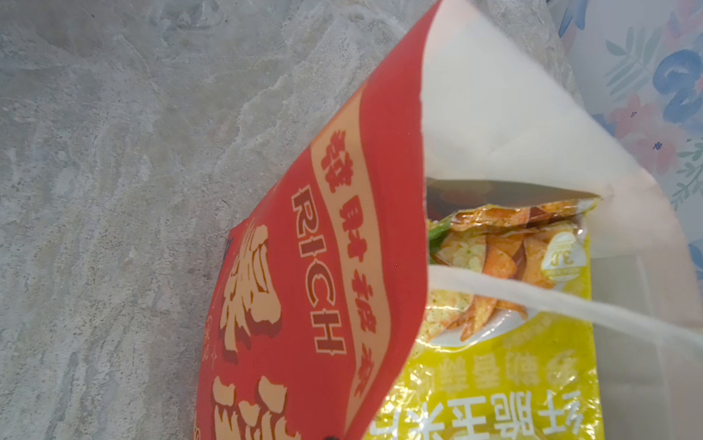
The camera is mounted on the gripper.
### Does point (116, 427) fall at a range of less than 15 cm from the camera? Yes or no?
No.

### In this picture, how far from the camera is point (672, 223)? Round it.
15 cm.

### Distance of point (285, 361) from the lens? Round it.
11 cm.

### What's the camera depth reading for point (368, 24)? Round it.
46 cm.

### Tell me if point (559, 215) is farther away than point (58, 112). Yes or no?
No.

